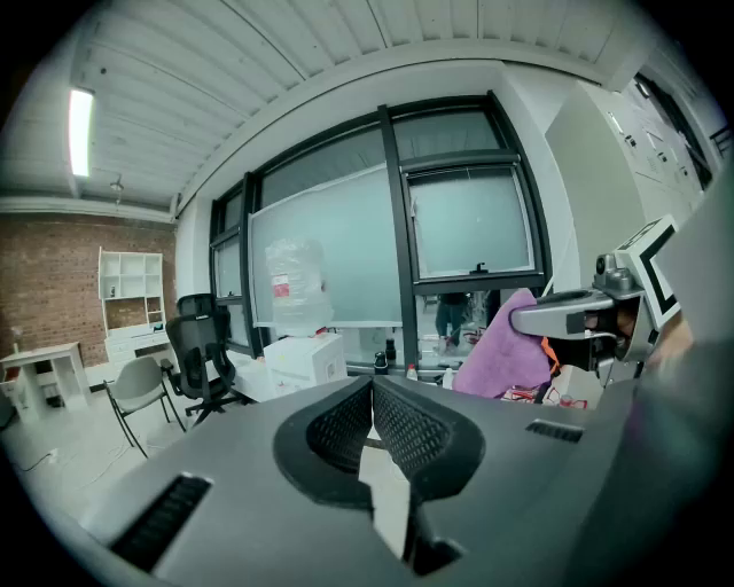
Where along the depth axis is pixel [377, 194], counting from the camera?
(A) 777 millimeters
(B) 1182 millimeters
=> B
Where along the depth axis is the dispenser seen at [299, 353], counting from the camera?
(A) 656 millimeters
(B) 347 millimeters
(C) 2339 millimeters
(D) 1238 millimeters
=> A
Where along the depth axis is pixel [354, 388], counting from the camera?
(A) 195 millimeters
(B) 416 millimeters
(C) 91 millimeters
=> C
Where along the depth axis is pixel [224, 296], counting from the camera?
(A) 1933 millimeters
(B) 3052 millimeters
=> A
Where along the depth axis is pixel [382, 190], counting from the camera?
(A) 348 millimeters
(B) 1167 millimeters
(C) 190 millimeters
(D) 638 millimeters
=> B
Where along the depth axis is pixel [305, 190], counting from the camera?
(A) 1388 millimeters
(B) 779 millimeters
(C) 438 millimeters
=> A
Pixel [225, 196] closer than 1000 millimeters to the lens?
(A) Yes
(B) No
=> B
